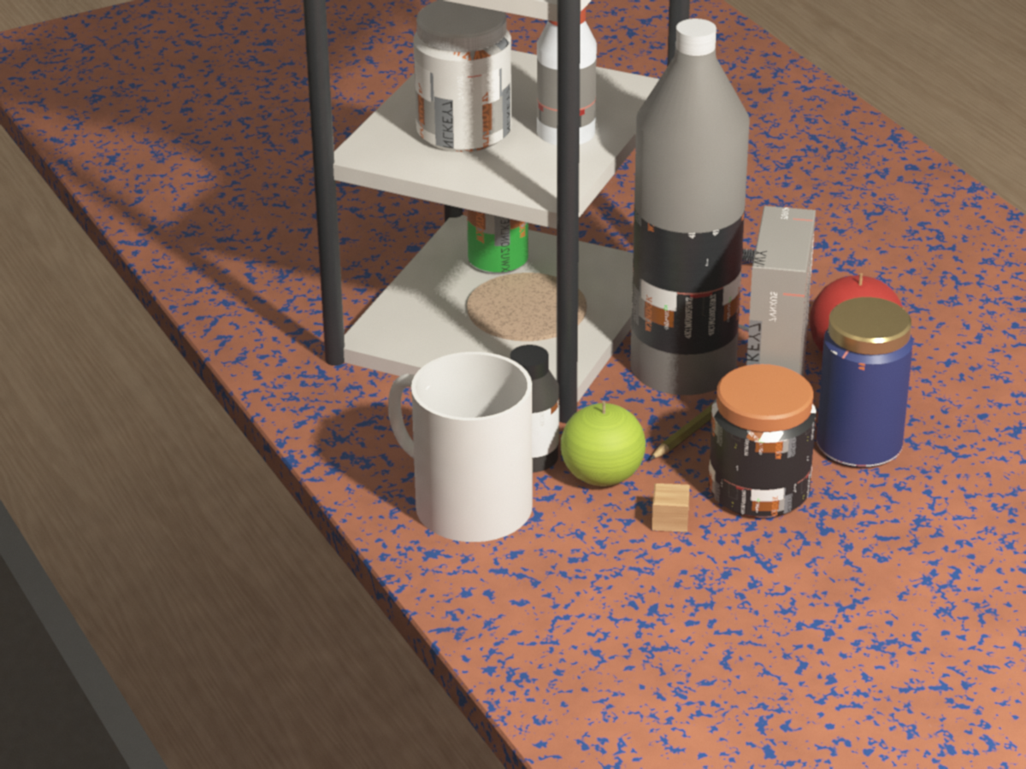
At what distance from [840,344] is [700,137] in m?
0.191

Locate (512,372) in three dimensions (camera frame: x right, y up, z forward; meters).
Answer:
(0.000, 0.009, 1.871)

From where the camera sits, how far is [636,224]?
1.972 meters

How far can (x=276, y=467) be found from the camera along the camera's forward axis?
6.498ft

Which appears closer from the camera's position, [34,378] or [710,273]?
[710,273]

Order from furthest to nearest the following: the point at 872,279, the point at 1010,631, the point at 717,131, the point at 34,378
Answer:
the point at 34,378, the point at 872,279, the point at 717,131, the point at 1010,631

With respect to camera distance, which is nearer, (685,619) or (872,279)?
(685,619)

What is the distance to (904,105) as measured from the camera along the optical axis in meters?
3.804

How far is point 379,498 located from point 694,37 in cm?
42.8

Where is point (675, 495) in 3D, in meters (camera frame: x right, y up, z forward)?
(0.122, -0.084, 1.873)

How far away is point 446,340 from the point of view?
2071mm

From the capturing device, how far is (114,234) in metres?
2.242

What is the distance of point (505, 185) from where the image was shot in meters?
1.932

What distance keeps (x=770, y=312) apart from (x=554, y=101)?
0.251m

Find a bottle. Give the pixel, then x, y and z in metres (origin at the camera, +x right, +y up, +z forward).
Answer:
[688, 220], at (0.137, 0.128, 1.932)

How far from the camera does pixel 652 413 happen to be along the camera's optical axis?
2006 millimetres

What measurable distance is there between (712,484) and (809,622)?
158mm

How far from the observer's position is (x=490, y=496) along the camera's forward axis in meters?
1.849

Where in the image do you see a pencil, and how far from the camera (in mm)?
(684,432), 1969 mm
